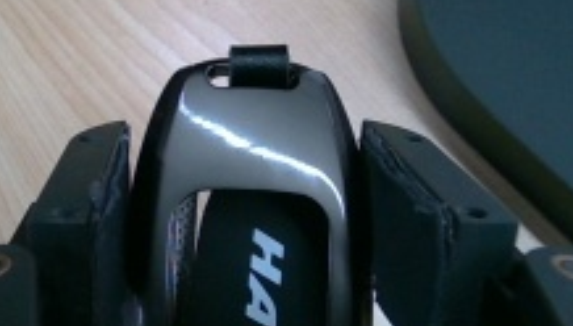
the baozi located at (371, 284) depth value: Not in this picture.
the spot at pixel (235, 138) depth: 8.5 centimetres.
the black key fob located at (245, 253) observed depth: 8.3 centimetres.
